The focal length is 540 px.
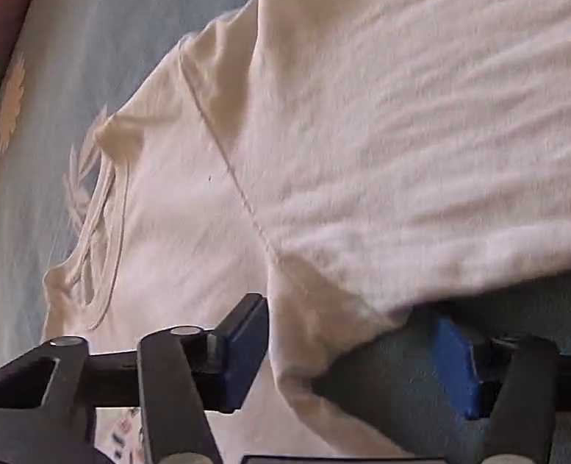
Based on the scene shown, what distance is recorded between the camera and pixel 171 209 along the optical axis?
276mm

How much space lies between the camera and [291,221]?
0.196 meters

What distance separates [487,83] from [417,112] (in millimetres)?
25

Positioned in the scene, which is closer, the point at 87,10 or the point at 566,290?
the point at 566,290

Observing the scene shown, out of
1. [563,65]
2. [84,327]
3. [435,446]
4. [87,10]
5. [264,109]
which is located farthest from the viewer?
[87,10]

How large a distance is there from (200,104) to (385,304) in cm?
14.3

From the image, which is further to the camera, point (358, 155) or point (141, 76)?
point (141, 76)

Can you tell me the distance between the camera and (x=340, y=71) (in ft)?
0.609

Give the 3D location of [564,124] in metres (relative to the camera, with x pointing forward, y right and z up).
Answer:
(0.118, 0.067, 0.025)

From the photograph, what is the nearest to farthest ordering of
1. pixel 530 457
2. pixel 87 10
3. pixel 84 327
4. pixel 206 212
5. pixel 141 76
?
pixel 530 457, pixel 206 212, pixel 141 76, pixel 84 327, pixel 87 10

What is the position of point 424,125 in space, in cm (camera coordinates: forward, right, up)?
(15.4, 4.0, 3.1)

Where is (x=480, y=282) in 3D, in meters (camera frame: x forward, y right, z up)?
(0.135, 0.050, -0.014)

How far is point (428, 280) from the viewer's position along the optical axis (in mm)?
148

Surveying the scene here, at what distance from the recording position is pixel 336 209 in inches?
7.03

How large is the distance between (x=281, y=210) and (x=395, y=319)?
64 mm

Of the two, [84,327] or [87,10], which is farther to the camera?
[87,10]

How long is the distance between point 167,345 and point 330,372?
0.098 m

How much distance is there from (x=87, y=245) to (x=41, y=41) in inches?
13.08

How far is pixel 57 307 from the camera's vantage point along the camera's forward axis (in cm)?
41.7

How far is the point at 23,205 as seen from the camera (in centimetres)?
54.9

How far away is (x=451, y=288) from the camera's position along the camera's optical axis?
142 mm

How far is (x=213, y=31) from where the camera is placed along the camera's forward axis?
0.800ft

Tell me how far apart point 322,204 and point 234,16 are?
4.18 inches
